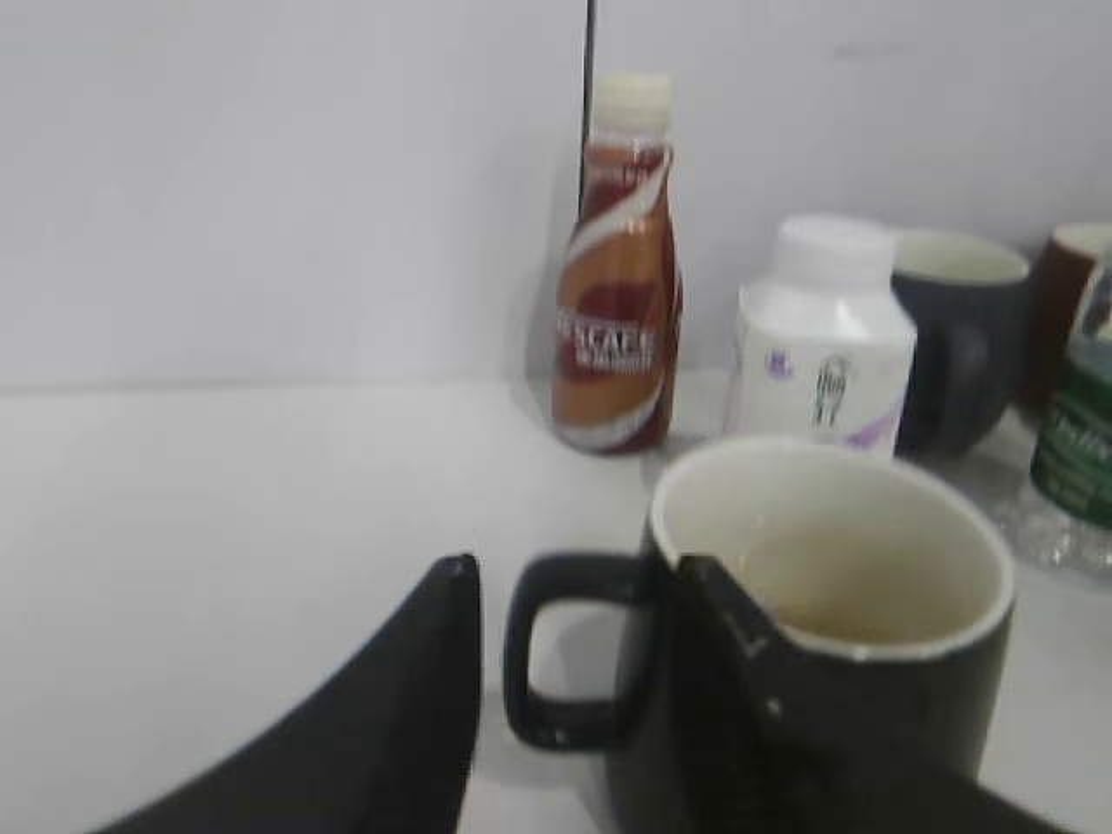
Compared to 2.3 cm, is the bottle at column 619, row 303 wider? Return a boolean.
true
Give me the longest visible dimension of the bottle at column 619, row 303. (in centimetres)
Maybe 15.9 cm.
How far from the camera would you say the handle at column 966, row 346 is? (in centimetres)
35.2 cm from the camera.
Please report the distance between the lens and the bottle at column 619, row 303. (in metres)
It's about 0.355 m away.
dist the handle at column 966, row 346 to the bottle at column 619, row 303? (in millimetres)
Best guess: 143 mm.
